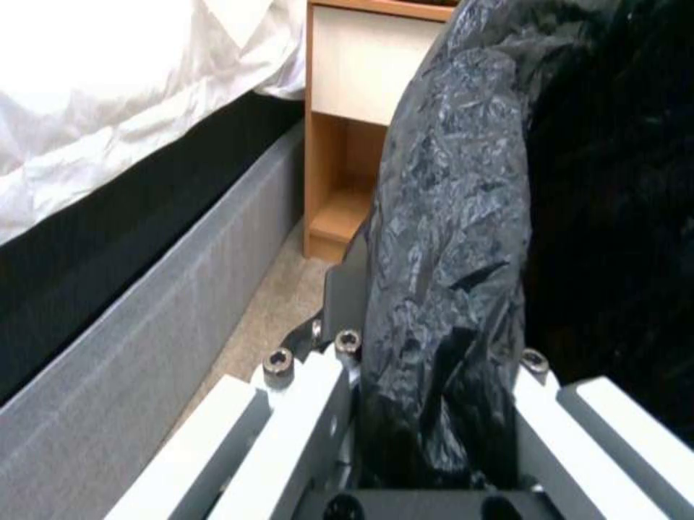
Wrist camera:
farther from camera (pixel (x=192, y=42) vs pixel (x=690, y=474)):
pixel (x=192, y=42)
point-to-point distance pixel (x=314, y=478)–pixel (x=625, y=449) (metres):
0.065
real distance pixel (x=439, y=230) to pixel (x=278, y=430) (metres):
0.054
pixel (x=192, y=42) → pixel (x=372, y=419) length (metres):
0.429
lens-to-pixel (x=314, y=478) distance (metres):
0.078
